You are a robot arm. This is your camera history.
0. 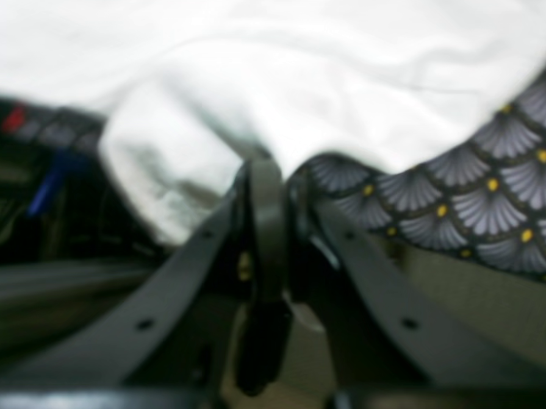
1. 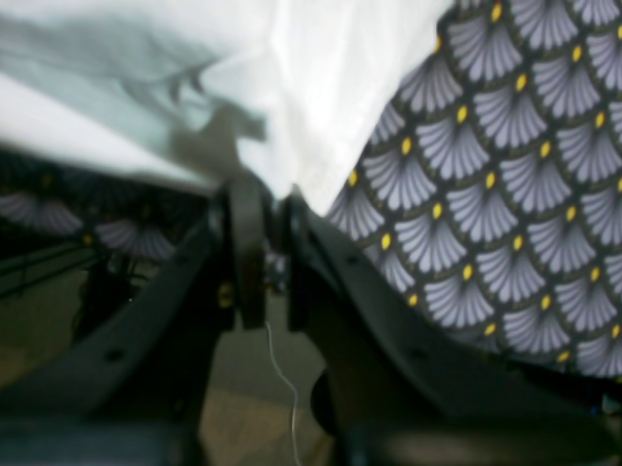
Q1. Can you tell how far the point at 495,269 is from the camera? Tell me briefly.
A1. Estimated at 162 millimetres.

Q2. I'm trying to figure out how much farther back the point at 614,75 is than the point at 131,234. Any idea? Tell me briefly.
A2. Close to 30 millimetres.

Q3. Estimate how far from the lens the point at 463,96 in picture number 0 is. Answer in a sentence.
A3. It's roughly 151 millimetres from the lens.

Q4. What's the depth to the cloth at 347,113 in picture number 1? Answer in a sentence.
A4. The cloth at 347,113 in picture number 1 sits about 128 millimetres away.

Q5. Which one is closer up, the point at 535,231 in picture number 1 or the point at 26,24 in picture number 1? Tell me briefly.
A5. Closer: the point at 26,24 in picture number 1

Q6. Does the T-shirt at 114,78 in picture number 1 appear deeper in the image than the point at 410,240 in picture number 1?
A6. no

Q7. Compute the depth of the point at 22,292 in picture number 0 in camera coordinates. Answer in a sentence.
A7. The depth is 238 millimetres.

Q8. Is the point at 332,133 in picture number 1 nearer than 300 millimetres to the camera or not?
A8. yes

